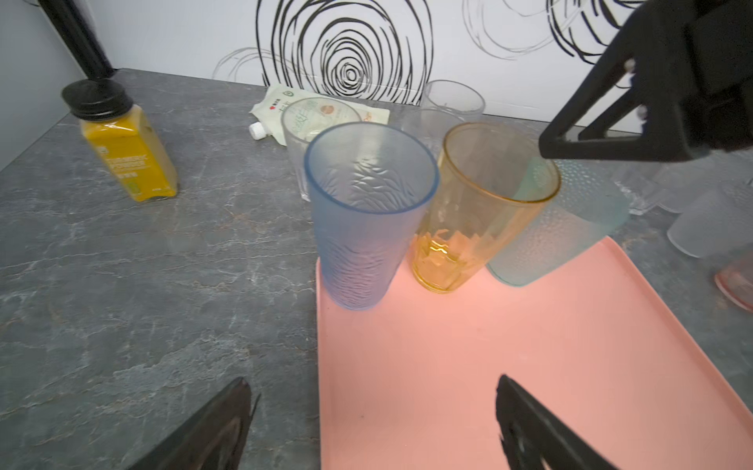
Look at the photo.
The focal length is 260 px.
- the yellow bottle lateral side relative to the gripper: left
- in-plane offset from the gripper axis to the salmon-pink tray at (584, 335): 22.0 cm right; 11.8 cm down
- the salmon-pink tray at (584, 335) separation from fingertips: 28.5 cm
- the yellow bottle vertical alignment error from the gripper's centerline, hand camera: 6.5 cm up
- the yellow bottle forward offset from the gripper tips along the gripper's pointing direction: 19.1 cm
